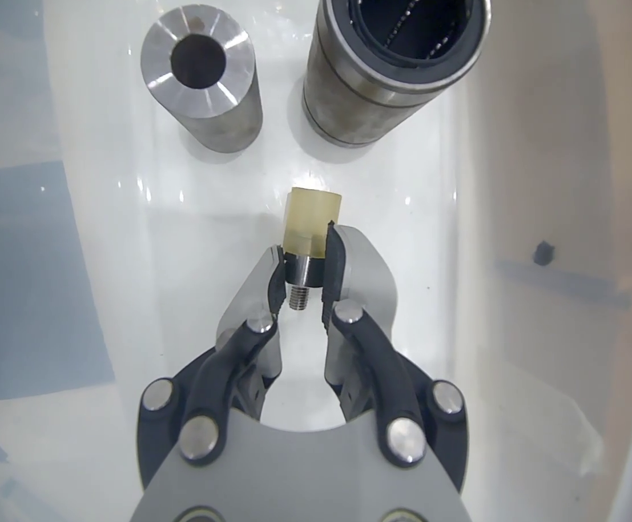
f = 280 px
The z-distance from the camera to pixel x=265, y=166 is 5.5 in.
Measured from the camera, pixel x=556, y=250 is 4.2 in away.
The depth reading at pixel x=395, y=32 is 3.9 in.
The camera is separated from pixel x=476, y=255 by 6.1 in.
